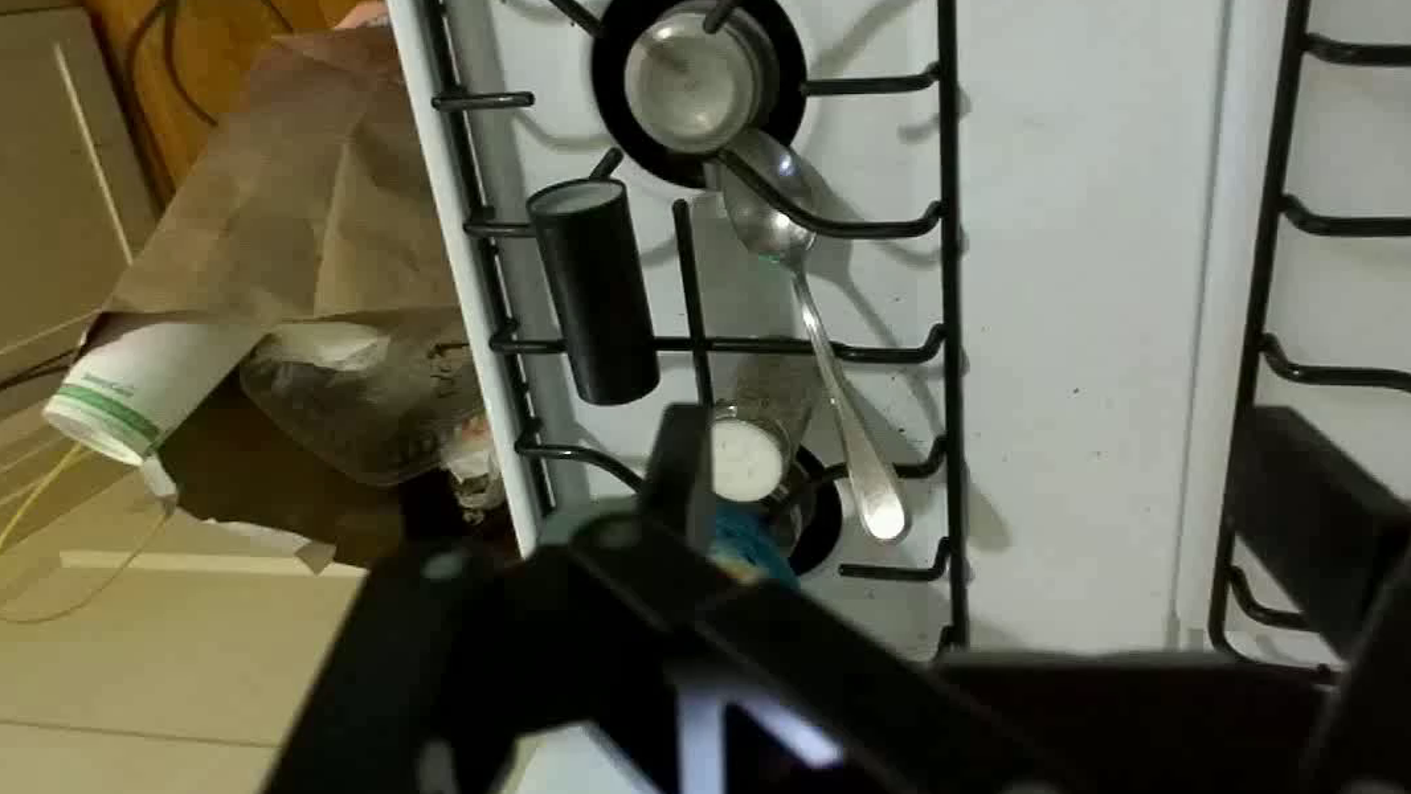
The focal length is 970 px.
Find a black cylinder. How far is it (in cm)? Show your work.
Pixel: (576, 211)
Edge pixels: (573, 182), (617, 404)
Span in the image = sqrt((617 - 573)^2 + (404 - 182)^2) = 226 px
Physical span: about 9.8 cm
Depth = focal length * physical span / span in the image = 970 * 9.8 / 226 = 42.1 cm
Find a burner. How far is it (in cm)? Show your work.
Pixel: (688, 81)
Edge pixels: (603, 115), (788, 20)
Span in the image = sqrt((788 - 603)^2 + (115 - 20)^2) = 208 px
Physical span: about 9.8 cm
Depth = focal length * physical span / span in the image = 970 * 9.8 / 208 = 45.7 cm
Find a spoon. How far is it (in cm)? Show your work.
Pixel: (776, 240)
Edge pixels: (749, 129), (897, 537)
Span in the image = sqrt((897 - 749)^2 + (537 - 129)^2) = 434 px
Physical span: about 19.2 cm
Depth = focal length * physical span / span in the image = 970 * 19.2 / 434 = 42.9 cm
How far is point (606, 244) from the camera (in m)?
0.393
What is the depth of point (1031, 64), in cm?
39.0
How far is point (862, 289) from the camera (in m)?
0.464
